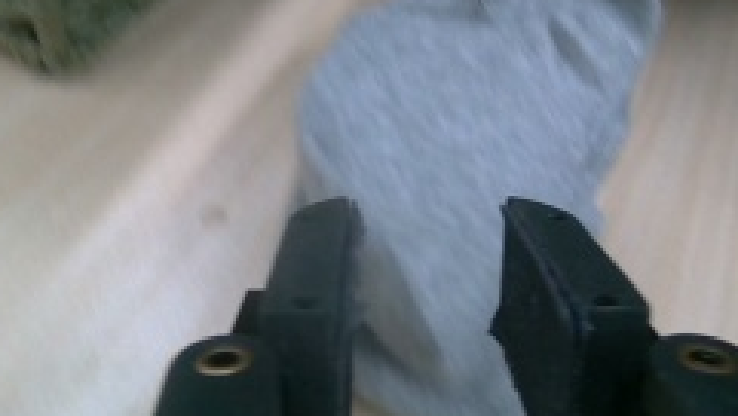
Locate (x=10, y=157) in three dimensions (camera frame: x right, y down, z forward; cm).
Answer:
(-8.2, -1.2, 15.1)

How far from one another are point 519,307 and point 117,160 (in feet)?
0.346

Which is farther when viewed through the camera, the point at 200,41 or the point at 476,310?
the point at 200,41

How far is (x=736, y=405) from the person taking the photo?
63mm

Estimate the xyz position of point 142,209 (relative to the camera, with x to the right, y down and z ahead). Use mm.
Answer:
(-52, 0, 152)

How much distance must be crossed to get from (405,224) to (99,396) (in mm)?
68

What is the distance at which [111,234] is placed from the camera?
147mm

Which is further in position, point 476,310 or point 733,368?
point 476,310

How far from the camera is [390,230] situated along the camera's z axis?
0.124m

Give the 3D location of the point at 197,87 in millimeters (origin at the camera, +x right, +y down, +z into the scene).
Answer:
(-45, -32, 175)

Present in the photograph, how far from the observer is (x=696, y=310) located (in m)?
0.179

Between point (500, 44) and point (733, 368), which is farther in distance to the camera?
point (500, 44)

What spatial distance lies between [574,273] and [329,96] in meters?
0.086

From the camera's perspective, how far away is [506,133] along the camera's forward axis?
0.153 meters

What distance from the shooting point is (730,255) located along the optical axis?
192 millimetres

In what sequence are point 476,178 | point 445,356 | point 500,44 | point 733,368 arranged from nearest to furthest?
1. point 733,368
2. point 445,356
3. point 476,178
4. point 500,44

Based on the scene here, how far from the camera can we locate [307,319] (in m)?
0.072

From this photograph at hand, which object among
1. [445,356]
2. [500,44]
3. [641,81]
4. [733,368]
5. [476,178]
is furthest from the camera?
[641,81]

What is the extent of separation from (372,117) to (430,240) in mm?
36

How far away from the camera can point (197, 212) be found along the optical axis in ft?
0.510

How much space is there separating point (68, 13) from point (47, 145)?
31 millimetres

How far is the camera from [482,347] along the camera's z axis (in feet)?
0.394

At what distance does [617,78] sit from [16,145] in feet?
0.484
